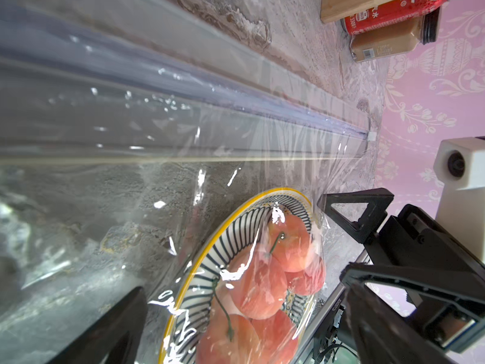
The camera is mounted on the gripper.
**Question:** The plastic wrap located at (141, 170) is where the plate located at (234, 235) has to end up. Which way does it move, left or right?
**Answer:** left

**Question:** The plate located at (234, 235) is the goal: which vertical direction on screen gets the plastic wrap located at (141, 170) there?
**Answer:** down

